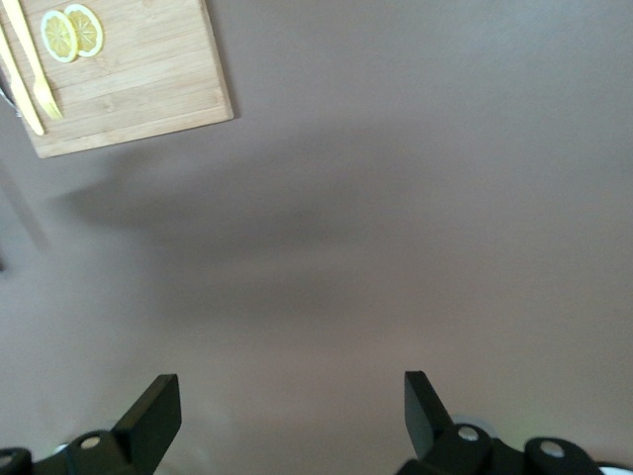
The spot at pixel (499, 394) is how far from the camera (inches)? 22.0 in
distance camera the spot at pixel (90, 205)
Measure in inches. 23.5 in
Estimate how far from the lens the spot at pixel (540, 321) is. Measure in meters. 0.500 m
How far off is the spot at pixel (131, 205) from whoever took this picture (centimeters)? 57.9 cm
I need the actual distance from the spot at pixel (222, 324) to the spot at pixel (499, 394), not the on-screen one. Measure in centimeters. 43.9 cm
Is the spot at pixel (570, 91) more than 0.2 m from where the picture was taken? Yes
